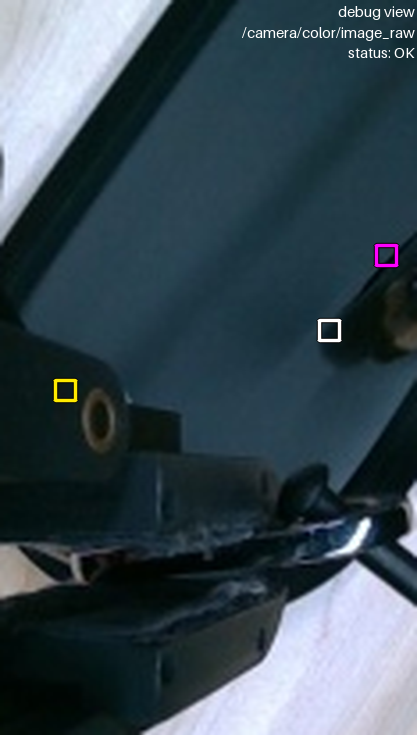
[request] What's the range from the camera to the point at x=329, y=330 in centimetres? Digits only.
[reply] 28.7
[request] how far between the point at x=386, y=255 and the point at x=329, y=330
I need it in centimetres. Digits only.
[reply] 3.5
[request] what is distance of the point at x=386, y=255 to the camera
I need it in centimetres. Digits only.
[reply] 29.1
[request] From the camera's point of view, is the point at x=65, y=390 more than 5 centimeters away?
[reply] Yes
